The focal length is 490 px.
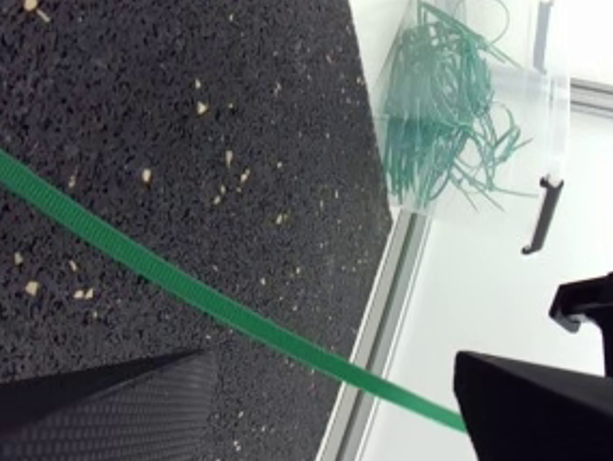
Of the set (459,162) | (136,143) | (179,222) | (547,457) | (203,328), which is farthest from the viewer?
(459,162)

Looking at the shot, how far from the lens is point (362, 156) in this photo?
40.0 cm

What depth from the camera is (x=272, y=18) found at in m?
0.225

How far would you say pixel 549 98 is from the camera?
35.6 cm

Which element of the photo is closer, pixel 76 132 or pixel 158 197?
pixel 76 132

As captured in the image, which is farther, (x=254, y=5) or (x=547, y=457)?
(x=254, y=5)

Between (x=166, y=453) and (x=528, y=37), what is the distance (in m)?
0.476

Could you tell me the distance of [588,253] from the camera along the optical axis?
1.959 ft

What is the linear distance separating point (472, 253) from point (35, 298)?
1.963 ft

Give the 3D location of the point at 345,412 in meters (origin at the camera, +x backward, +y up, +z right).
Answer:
(-0.528, -0.206, 0.042)

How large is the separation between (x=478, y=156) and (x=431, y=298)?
267 millimetres

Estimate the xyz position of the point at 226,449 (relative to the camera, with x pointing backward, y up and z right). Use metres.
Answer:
(-0.261, -0.126, -0.048)

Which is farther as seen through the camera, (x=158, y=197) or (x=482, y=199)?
(x=482, y=199)

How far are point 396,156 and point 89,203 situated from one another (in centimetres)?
36.4

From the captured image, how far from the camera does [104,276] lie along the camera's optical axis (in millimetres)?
157

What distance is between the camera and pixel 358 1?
1.187 feet

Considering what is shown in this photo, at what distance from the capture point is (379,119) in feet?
1.403

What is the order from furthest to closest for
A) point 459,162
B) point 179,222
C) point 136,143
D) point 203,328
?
point 459,162 > point 203,328 > point 179,222 > point 136,143

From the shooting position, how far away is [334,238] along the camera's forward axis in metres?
0.369

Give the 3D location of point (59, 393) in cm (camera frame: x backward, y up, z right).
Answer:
(-5.9, -2.2, -3.5)

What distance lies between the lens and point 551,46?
15.62 inches

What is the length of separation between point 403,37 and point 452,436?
0.456 m

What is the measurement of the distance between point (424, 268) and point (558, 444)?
59.8 cm
